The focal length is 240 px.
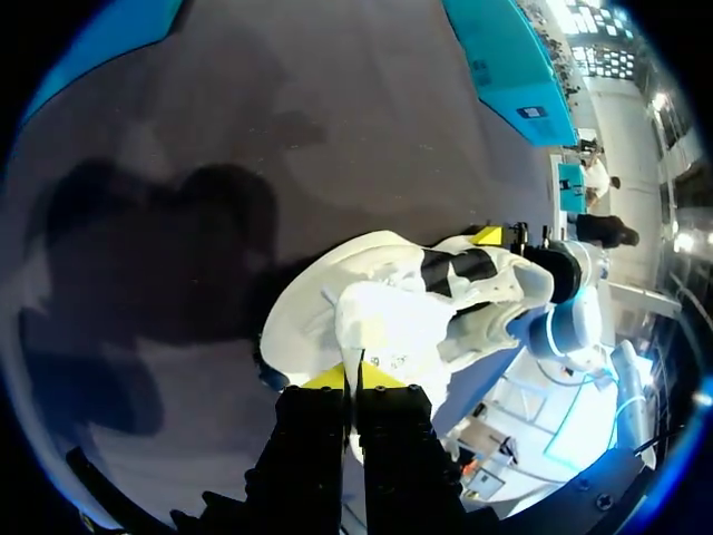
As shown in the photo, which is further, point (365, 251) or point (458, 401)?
point (458, 401)

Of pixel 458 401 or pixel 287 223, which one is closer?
pixel 287 223

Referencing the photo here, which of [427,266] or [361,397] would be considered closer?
[361,397]

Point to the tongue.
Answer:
(390, 328)

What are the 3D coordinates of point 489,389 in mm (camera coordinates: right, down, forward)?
(356, 307, 493)

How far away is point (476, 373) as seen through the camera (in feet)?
1.30

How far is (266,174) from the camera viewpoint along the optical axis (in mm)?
143

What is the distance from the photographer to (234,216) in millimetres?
137

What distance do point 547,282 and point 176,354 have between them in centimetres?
34.8

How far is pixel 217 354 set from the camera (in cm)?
14.5

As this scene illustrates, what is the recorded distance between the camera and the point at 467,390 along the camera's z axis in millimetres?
395

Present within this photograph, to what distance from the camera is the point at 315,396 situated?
3.23 inches

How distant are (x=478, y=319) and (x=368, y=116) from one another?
22.4 centimetres

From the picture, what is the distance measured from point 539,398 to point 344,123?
142.18 inches

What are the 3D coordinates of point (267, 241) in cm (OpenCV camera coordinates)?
(-5.9, -2.2, 15.3)

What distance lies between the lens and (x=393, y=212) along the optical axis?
0.21 meters

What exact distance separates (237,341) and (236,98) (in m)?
0.18

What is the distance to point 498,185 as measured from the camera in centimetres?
31.8
